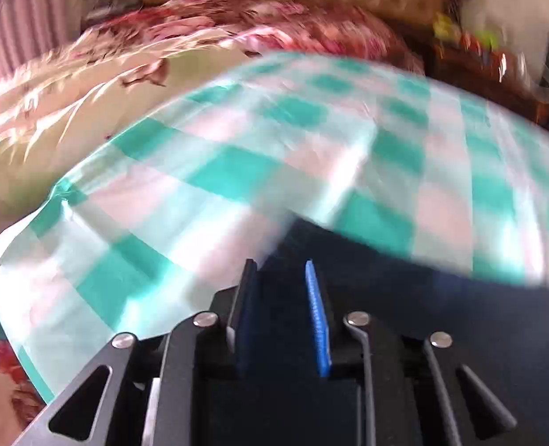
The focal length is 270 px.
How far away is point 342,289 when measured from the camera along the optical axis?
14.8 centimetres

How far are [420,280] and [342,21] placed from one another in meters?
0.964

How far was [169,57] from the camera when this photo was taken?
15.52 inches

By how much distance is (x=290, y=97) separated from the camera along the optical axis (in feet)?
0.978

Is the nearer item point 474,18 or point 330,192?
point 330,192

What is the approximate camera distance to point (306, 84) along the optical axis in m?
0.329

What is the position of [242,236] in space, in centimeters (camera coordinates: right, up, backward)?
(-2.0, -0.9, -17.0)

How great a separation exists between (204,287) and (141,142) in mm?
171

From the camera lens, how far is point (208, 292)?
144 mm

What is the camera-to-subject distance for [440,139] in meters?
0.273

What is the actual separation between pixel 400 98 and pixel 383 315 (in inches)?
12.98

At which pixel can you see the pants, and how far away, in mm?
(483, 330), 123 mm

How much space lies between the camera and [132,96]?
33.4 centimetres

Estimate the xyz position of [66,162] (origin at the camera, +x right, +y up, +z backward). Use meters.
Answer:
(-0.282, 0.075, -0.283)

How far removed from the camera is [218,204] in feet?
0.614

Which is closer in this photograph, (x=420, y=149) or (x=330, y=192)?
(x=330, y=192)

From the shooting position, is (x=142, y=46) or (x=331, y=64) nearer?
(x=331, y=64)

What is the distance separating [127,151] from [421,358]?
0.871ft
